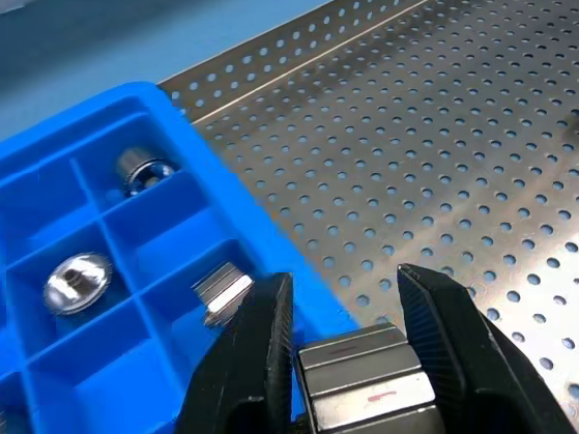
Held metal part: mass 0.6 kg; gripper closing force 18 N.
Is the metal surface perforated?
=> Yes, it's full of holes.
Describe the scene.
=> A black two-fingered gripper holds a ridged silver metal part in the foreground. To the left is a blue tray divided into compartments, some holding shiny metal parts. A perforated metal surface with a raised edge fills the right side.
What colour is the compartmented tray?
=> Bright blue.
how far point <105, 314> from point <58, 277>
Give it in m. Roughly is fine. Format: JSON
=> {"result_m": 0.04}
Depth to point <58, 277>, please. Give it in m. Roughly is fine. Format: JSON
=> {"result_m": 0.21}
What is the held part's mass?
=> 0.6 kg
